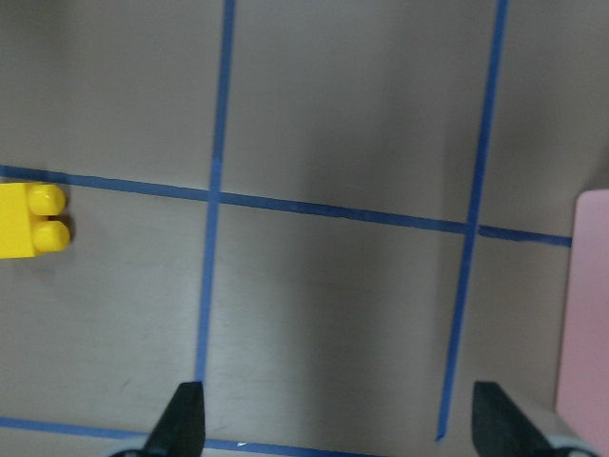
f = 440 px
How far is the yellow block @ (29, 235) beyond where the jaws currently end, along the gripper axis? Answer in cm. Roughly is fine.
21
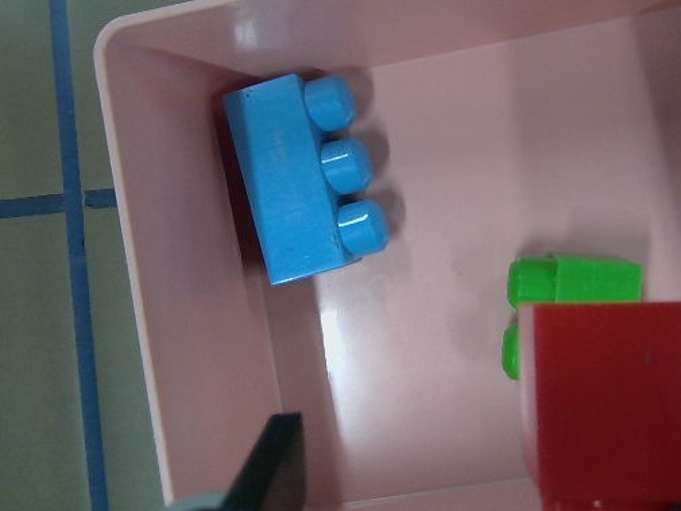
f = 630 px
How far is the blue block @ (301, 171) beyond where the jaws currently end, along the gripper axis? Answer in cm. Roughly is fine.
14
